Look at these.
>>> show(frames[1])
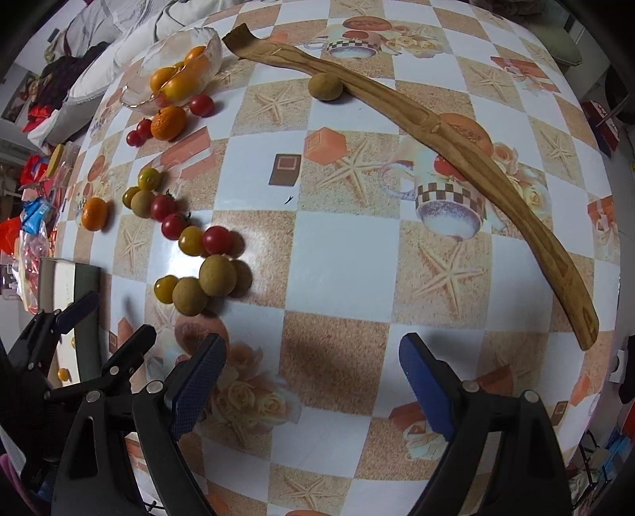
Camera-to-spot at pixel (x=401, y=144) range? 14.4 cm
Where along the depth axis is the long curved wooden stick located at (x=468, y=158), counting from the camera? 12.5 cm
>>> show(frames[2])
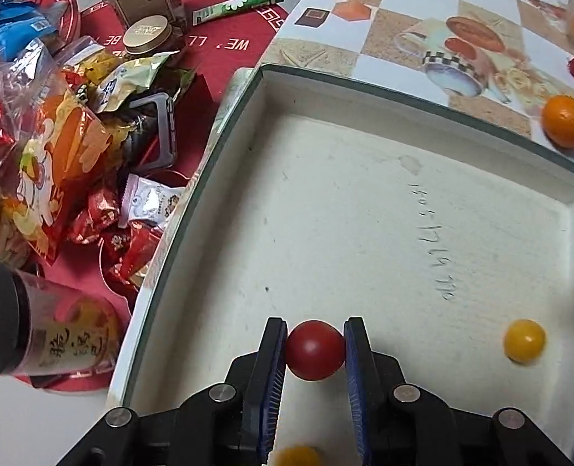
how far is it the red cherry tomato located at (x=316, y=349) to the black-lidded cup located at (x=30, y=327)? 23.7 cm
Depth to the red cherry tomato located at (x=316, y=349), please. 10.9 cm
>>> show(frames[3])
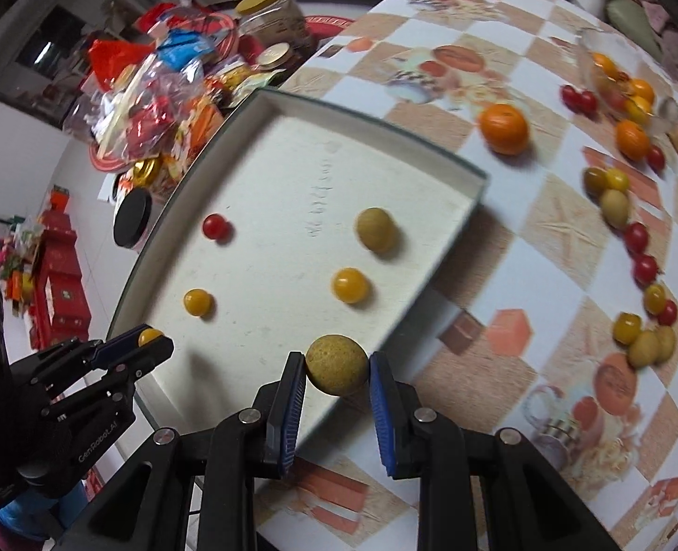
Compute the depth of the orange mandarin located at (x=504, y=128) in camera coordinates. 15.1 cm
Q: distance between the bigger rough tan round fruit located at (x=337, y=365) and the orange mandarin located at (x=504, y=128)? 17.8 cm
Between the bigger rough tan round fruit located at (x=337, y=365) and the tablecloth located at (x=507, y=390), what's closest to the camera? the bigger rough tan round fruit
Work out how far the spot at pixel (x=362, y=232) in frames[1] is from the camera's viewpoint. 14.7 cm
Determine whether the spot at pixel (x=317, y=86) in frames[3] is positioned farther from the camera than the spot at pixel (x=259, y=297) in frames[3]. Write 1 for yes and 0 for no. 1
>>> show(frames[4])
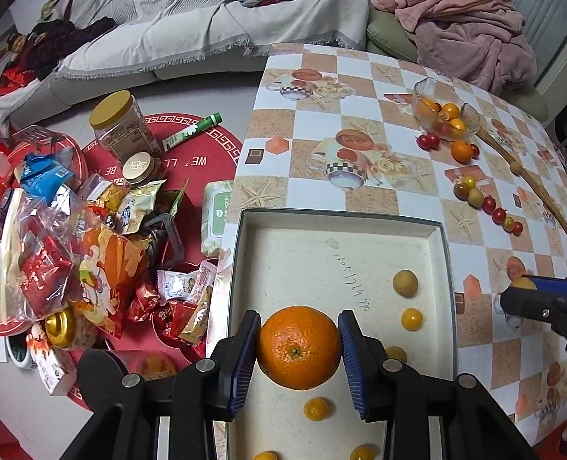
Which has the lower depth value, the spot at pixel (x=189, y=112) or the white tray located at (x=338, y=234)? the white tray located at (x=338, y=234)
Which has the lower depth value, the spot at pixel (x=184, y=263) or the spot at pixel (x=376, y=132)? the spot at pixel (x=376, y=132)
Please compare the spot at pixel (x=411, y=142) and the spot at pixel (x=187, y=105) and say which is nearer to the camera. the spot at pixel (x=411, y=142)
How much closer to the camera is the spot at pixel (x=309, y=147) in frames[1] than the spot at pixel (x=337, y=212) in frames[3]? 4.3 cm
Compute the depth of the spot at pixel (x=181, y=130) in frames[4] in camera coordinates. 57.8 cm
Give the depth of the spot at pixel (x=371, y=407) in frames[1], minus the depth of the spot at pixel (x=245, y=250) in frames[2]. -3.0 cm
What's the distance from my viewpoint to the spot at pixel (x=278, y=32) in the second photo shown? 22.4 cm
